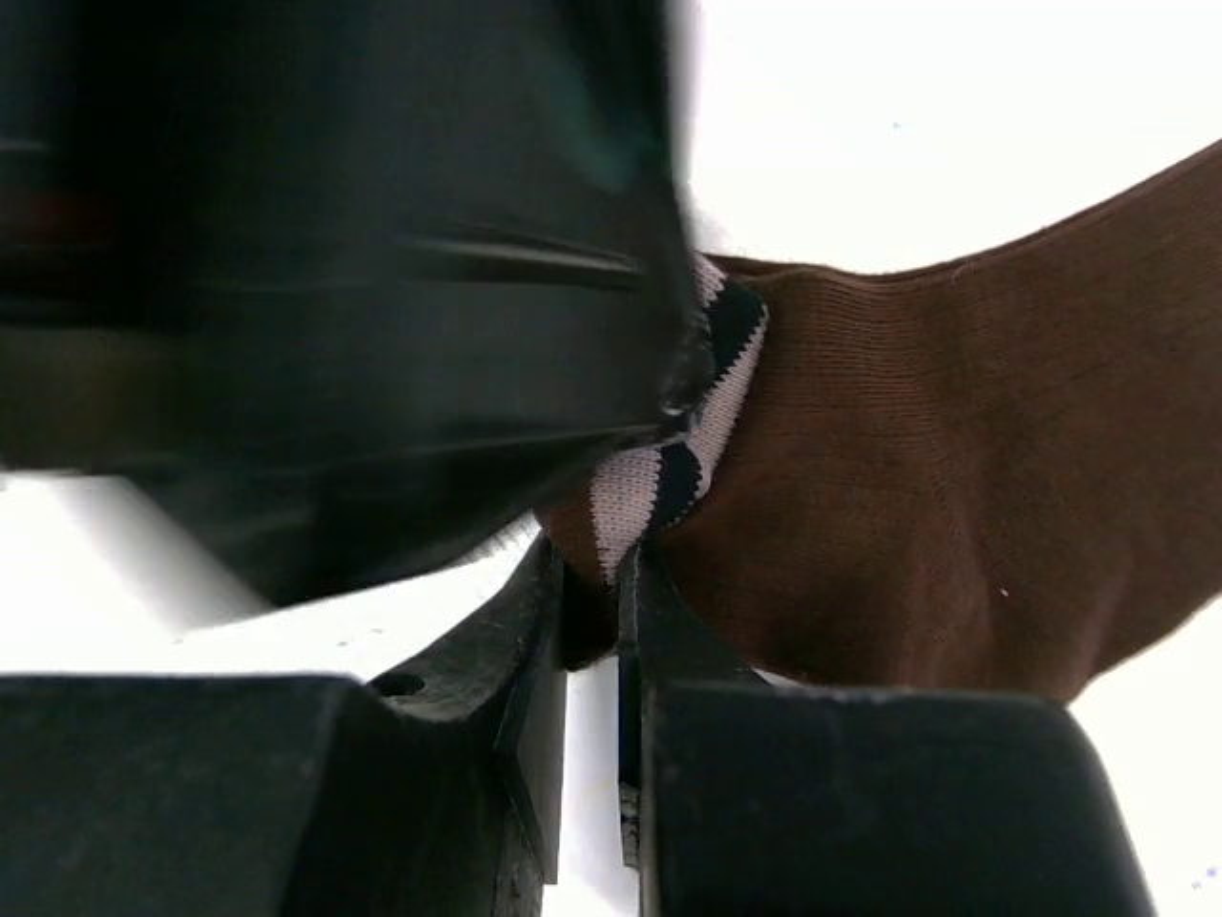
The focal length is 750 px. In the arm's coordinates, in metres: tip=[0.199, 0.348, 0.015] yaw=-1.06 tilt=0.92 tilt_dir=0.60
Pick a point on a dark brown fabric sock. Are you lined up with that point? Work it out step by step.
Dark brown fabric sock: at (965, 495)
Spot straight below the gripper: (603, 545)
Error right in the picture ≈ 0.072 m
Error up in the picture ≈ 0.010 m
Picture right, in the arm's axes = (cos(yaw), sin(yaw)) = (cos(-1.06), sin(-1.06)) = (0.489, -0.872)
Picture up, in the arm's axes = (-sin(yaw), cos(yaw)) = (0.872, 0.489)
Move = error right * picture right + error up * picture up = 0.072 * (0.489, -0.872) + 0.010 * (0.872, 0.489) = (0.044, -0.058) m
New position = tip + move = (0.199, 0.348) + (0.044, -0.058) = (0.243, 0.290) m
Distance to move = sqrt(0.044^2 + (-0.058)^2) = 0.073 m
Lined up (within 0.02 m)? 0.073 >= 0.02, so no
